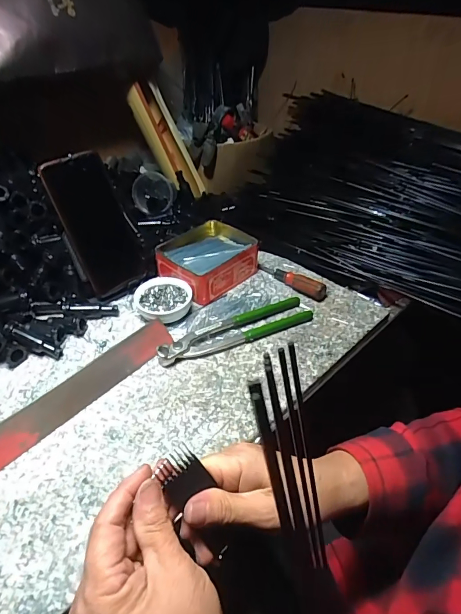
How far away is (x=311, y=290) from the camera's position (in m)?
0.53

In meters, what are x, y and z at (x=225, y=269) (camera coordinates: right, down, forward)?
(-0.007, -0.048, 0.532)

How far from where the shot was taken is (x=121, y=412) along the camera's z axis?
40.1cm

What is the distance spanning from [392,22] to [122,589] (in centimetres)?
82.2

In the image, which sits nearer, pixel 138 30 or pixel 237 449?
pixel 237 449

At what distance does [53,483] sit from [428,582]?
11.99 inches

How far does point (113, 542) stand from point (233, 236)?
1.547 ft

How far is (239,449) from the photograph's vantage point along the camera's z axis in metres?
0.27

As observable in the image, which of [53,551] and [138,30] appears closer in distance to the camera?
[53,551]

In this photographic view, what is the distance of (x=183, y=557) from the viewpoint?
209 millimetres

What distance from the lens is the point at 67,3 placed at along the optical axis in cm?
54.9

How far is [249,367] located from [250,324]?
7.4 centimetres

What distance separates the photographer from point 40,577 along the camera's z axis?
11.20 inches

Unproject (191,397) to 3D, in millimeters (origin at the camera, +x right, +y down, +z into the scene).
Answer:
(-42, 98, 415)

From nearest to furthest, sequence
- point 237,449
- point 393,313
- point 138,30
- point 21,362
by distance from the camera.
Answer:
1. point 237,449
2. point 21,362
3. point 393,313
4. point 138,30

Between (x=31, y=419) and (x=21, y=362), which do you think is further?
(x=21, y=362)

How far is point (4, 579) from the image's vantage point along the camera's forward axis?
0.28 meters

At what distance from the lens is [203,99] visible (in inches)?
30.52

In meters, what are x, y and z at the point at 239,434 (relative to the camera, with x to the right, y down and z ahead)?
(0.008, 0.126, 0.379)

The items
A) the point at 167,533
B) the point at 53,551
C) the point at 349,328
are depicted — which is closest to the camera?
the point at 167,533

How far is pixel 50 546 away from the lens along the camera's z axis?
0.30 metres

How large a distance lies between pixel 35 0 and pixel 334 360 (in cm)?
58.6

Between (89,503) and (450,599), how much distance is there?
273 mm
